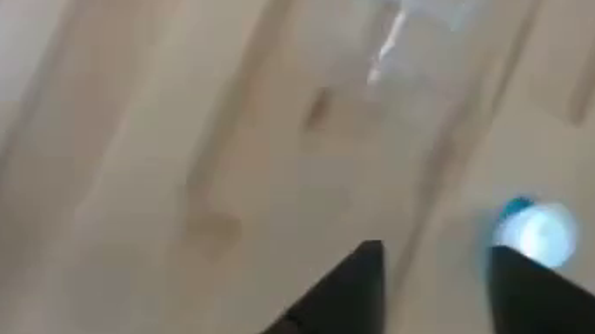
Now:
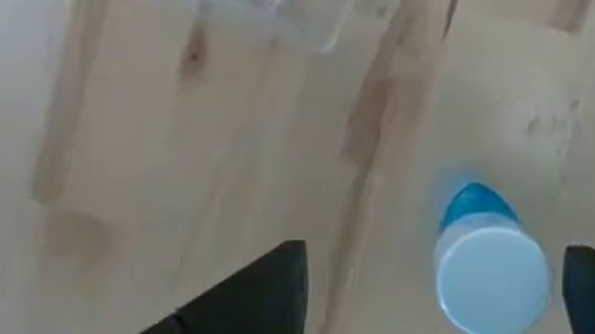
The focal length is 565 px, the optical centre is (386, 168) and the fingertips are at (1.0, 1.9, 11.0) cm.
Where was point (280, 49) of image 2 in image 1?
[381, 114]
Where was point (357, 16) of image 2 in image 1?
[432, 97]
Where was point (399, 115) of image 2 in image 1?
[456, 168]
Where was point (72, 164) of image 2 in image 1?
[218, 174]
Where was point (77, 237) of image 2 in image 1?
[211, 231]
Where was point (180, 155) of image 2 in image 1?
[296, 181]
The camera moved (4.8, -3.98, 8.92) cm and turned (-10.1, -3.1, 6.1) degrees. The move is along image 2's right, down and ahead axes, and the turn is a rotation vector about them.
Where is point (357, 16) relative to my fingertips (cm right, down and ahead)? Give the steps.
Same point in image 1: (432, 97)
Lens distortion: small
Without the rotation = (432, 97) rotated by (10.1, 3.1, -6.1) degrees = (452, -15)
Shift in x = 452 - 357 = 95 px
Pixels from centre = 452 - 386 = 66 px
Depth = (focal length · move right - pixels from centre · move ahead) / shift = (565 · 4.8 - 66 · 8.92) / 95 = (2712 - 588.72) / 95 = 2123.28 / 95 = 22.4 cm
Right of the camera = (x - centre x) · depth / focal length = (357 - 386) · 22.4 / 565 = -1.1 cm
Down from the camera = (y - centre y) · depth / focal length = (16 - 168) · 22.4 / 565 = -6.0 cm
From the fingertips = (right, down, depth) - fingertips = (-1.1, -6.0, 22.4) - (1.0, 1.9, 11.0) = (-2.1, -7.9, 11.4) cm
Between the fingers? no
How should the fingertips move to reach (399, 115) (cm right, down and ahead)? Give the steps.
Same point in image 1: (456, 168)
Lens distortion: small
Without the rotation = (456, 168) rotated by (10.1, 3.1, -6.1) degrees = (483, 58)
Shift in x = 483 - 399 = 84 px
Pixels from centre = 483 - 386 = 97 px
Depth = (focal length · move right - pixels from centre · move ahead) / shift = (565 · 4.8 - 97 · 8.92) / 84 = (2712 - 865.24) / 84 = 1846.76 / 84 = 22.0 cm
Right of the camera = (x - centre x) · depth / focal length = (399 - 386) · 22.0 / 565 = 0.5 cm
Down from the camera = (y - centre y) · depth / focal length = (115 - 168) · 22.0 / 565 = -2.1 cm
From the fingertips = (right, down, depth) - fingertips = (0.5, -2.1, 22.0) - (1.0, 1.9, 11.0) = (-0.5, -4.0, 11.0) cm
Between the fingers? no
